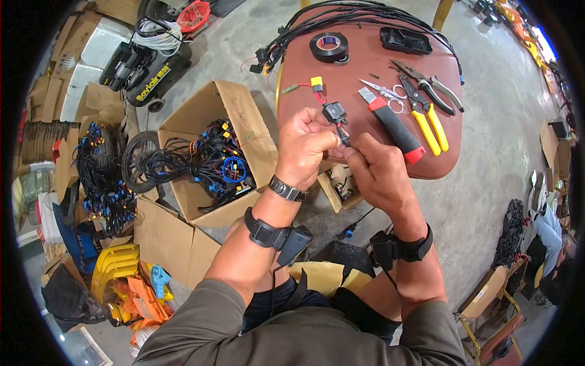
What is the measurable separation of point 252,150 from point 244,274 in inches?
13.98

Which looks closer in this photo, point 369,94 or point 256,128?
point 369,94

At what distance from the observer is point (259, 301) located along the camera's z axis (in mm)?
377

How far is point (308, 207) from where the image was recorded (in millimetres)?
796

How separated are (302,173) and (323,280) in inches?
16.23

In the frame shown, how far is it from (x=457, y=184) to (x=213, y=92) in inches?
43.66

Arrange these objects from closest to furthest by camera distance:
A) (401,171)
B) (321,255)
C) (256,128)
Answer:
(401,171) → (256,128) → (321,255)

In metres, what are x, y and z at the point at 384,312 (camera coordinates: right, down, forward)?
(0.206, 0.298, 0.334)

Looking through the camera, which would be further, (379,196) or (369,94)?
(369,94)

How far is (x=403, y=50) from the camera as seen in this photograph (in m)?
0.243

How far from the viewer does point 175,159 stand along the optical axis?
0.574 m

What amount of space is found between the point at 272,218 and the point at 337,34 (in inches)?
13.31

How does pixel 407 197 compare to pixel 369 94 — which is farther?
pixel 369 94

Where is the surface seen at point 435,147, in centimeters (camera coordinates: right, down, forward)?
(24.7, -6.8, 26.2)

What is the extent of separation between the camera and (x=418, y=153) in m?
0.264

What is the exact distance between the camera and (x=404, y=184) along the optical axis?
0.221 meters

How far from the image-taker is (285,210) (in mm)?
269

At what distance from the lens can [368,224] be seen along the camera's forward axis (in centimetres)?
76.8

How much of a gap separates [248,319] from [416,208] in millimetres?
428

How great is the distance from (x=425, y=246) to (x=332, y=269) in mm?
367

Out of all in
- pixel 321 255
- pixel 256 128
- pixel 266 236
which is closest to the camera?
pixel 266 236

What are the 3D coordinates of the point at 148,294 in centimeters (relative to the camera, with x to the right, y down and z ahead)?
(-111.1, 80.5, 87.5)

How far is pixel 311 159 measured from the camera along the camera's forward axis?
0.784 feet
